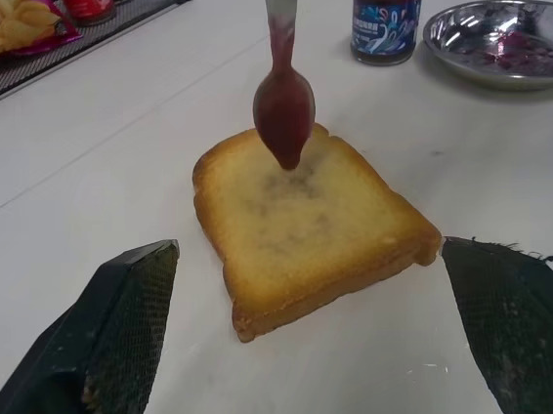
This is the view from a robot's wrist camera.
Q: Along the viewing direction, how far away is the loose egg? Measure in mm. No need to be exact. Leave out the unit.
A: can't see any loose egg
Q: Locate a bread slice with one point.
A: <310, 225>
